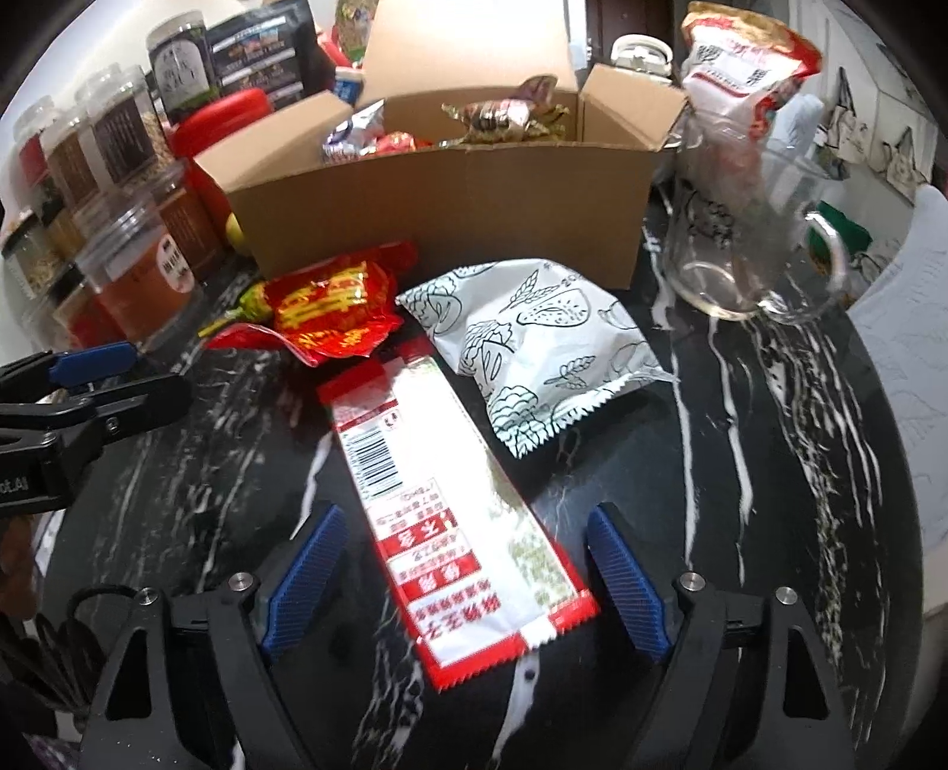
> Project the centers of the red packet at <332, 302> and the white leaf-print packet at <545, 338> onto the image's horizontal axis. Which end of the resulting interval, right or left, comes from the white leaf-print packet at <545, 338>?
right
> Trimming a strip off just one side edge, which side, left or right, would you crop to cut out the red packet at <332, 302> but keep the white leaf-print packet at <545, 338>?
left
